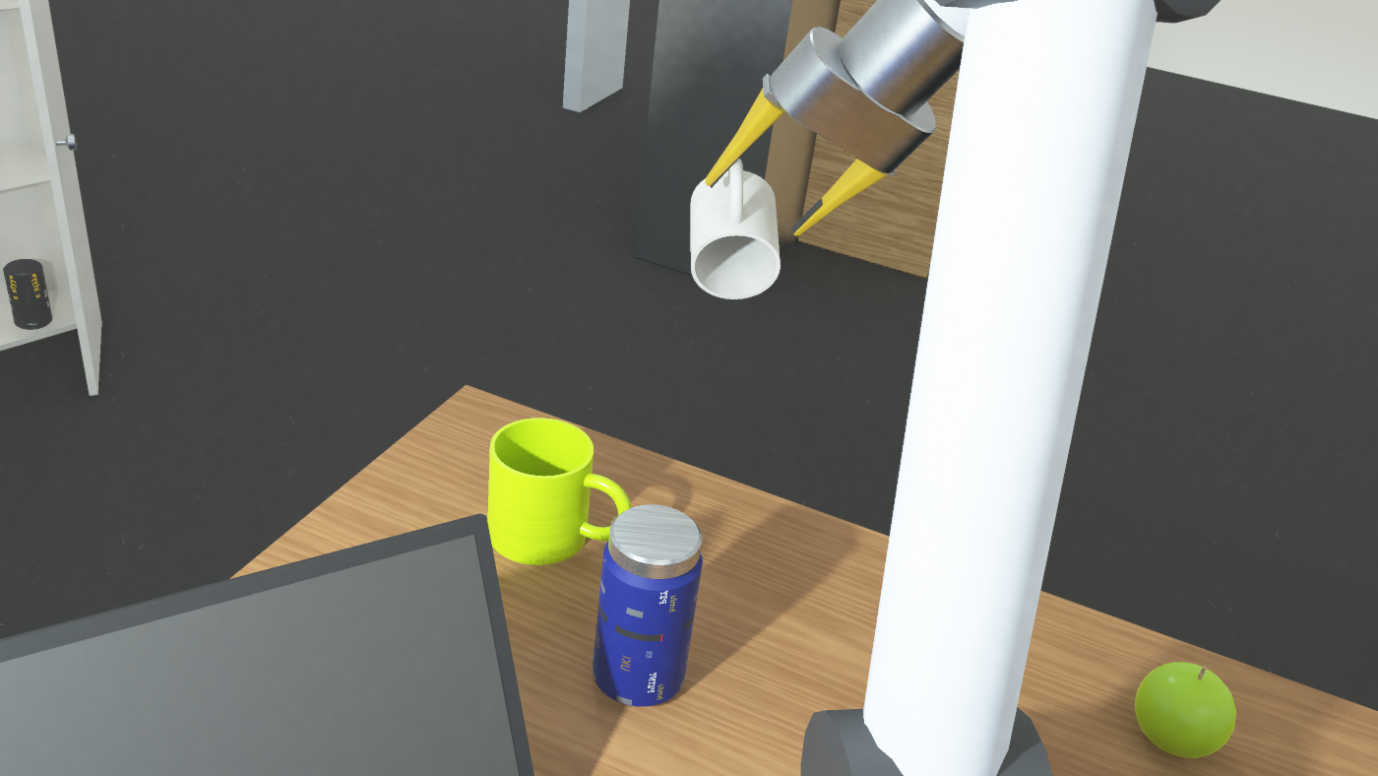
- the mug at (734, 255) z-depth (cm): 100.9
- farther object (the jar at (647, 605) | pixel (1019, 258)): jar at (647, 605)
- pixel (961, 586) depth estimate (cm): 52.7
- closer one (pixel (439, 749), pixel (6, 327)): pixel (439, 749)
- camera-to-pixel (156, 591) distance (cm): 181.9
